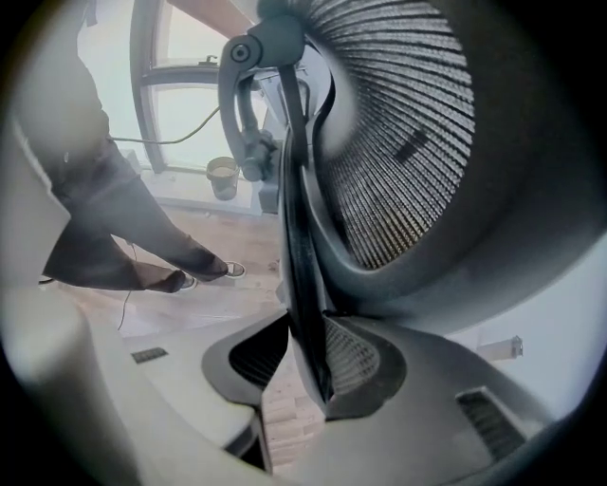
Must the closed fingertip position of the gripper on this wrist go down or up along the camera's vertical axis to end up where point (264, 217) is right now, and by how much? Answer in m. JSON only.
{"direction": "up", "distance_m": 0.278}

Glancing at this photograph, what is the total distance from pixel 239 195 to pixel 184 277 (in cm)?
81.0

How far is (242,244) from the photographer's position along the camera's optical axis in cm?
112.8

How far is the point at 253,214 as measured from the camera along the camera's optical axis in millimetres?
1321

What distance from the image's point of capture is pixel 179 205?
0.945 metres

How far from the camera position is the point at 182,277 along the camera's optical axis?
788 millimetres

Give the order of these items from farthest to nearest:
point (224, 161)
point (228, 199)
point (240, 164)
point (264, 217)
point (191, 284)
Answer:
point (264, 217), point (228, 199), point (224, 161), point (191, 284), point (240, 164)

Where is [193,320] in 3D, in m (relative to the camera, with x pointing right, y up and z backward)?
(-0.720, -0.516, -0.722)

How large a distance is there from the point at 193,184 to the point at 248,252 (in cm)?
77.5

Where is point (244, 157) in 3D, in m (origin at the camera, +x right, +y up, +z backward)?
(-0.126, 0.175, -0.260)

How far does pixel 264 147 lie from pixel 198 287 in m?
0.991

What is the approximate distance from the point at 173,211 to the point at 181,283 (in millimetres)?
601

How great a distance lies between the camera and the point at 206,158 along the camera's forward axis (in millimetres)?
1004

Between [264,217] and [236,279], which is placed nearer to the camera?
[236,279]

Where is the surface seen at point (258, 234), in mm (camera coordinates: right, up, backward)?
(-412, 54, -1235)

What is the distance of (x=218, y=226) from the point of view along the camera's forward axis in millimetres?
1072

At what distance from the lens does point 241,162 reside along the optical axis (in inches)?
10.47

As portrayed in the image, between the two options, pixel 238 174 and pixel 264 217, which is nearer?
pixel 238 174

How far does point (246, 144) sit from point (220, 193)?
1002mm

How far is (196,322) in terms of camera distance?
0.726 m

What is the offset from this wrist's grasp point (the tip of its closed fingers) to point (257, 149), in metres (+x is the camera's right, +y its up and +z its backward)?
(-0.089, 0.239, -0.148)

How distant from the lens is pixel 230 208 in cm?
117.6

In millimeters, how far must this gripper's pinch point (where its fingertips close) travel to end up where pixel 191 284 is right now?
1060

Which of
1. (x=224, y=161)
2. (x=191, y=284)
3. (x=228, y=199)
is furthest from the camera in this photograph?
(x=228, y=199)

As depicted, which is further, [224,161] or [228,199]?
[228,199]

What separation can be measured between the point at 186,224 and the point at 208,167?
47.0 cm
